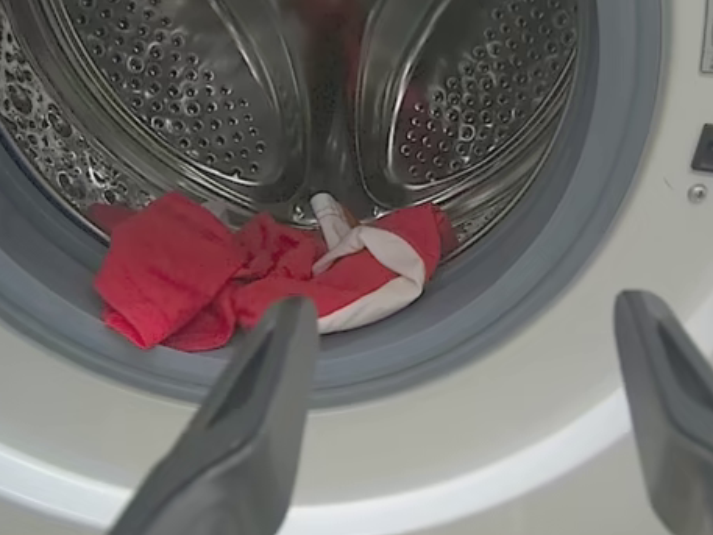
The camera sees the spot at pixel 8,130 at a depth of 39.9 cm.
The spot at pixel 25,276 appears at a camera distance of 34.9 cm.
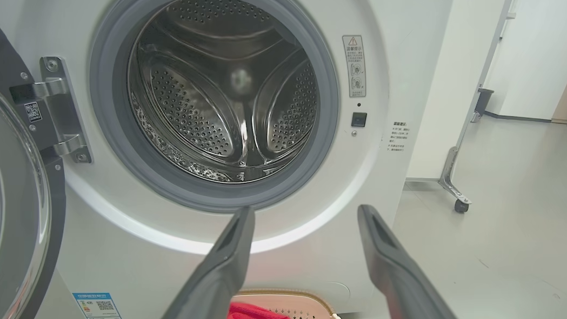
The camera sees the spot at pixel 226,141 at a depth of 69.6 cm.
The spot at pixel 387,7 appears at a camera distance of 30.5 cm.
